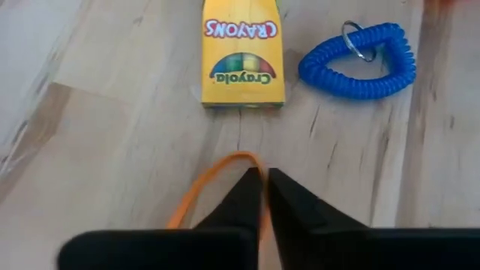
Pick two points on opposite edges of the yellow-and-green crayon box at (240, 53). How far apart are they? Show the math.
True size ~ 3.0 cm
Opposite edges: (202, 53), (282, 53)
Size in the image = 282 - 202 = 80 px
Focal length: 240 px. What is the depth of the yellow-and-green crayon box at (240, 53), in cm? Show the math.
Distance from the camera = focal length * true size / size in the image = 240 * 3.0 / 80 = 9.0 cm
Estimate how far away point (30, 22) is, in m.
0.095
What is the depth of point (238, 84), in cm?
9.0
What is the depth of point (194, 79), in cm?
9.7
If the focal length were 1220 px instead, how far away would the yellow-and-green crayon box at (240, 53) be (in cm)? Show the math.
Distance from the camera = focal length * true size / size in the image = 1220 * 3.0 / 80 = 45.8 cm
